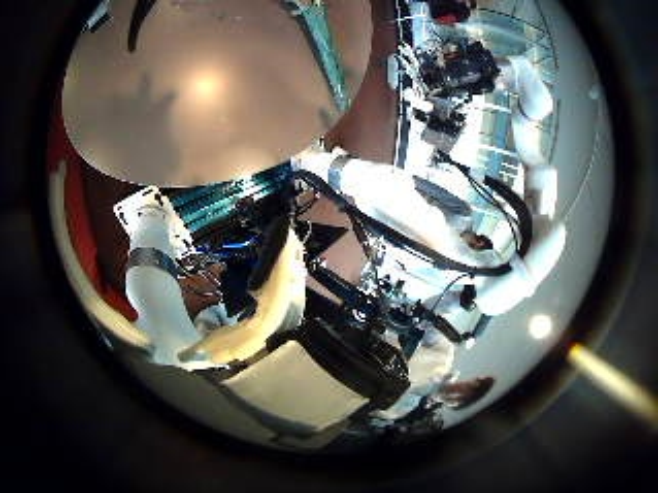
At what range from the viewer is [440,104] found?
5.92 inches

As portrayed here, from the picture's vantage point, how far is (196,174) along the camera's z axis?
0.622 feet

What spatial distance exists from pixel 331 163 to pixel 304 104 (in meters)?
0.16

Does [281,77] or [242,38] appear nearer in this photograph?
[242,38]

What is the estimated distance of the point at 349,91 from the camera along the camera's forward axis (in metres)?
0.28

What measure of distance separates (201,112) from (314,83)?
254 mm

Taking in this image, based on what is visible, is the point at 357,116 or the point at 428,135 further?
the point at 357,116

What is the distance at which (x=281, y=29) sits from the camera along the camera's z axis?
3.14 inches

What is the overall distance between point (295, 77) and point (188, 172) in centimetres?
27.7

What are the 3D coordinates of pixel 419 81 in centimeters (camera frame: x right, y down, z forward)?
(18.1, -27.6, 14.6)

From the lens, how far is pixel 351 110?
1.23 m

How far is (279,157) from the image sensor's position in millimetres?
280

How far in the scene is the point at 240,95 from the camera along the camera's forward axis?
0.15 meters

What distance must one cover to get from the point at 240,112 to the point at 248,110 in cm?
1.6

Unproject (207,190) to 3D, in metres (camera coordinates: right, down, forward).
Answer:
(-0.268, -0.091, 0.277)

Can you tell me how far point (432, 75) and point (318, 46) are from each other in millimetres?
248

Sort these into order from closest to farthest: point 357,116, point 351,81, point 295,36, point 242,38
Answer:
1. point 242,38
2. point 295,36
3. point 351,81
4. point 357,116

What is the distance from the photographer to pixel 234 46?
73mm

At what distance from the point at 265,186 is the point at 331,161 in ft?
0.62

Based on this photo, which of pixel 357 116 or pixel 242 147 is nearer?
pixel 242 147

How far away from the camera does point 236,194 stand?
334mm

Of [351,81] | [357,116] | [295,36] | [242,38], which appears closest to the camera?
[242,38]

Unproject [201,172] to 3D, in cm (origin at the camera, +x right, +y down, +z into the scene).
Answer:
(-21.3, -9.4, 19.2)
